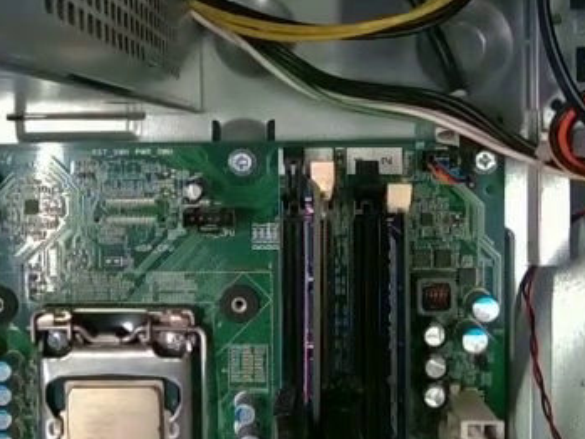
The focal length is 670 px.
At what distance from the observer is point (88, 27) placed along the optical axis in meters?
0.093

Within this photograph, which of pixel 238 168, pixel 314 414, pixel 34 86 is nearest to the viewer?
pixel 34 86

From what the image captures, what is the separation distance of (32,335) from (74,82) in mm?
132

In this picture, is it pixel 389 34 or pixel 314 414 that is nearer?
pixel 314 414

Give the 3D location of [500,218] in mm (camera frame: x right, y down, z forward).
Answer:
(62, -1, 201)

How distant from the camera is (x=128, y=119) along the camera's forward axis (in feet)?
0.667

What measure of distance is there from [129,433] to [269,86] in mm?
113

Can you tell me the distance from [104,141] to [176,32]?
0.052m

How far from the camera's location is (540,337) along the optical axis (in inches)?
8.57

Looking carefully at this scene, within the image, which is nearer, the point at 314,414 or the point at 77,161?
the point at 314,414

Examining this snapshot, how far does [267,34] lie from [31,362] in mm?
123

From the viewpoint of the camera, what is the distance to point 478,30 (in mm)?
203

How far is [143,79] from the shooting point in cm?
12.8

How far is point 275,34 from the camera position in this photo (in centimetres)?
17.5

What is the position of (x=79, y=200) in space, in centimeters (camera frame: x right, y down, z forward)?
(-6.5, -0.6, 20.2)

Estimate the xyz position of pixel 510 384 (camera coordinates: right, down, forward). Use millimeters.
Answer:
(68, 51, 216)

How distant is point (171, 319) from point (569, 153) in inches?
4.80

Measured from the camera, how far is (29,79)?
0.079 metres

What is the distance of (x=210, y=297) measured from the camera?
20.4cm

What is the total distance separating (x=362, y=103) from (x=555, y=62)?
65mm

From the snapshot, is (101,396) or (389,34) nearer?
(389,34)

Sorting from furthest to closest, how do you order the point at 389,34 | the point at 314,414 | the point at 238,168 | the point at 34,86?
1. the point at 238,168
2. the point at 389,34
3. the point at 314,414
4. the point at 34,86

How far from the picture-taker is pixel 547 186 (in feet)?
0.672
